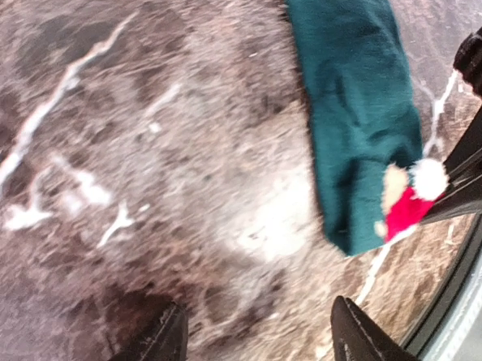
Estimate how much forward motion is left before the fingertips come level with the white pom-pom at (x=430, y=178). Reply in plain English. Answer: The white pom-pom at (x=430, y=178): 0.041 m.
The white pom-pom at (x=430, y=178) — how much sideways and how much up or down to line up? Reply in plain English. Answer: Translate 0.083 m to the right and 0.033 m up.
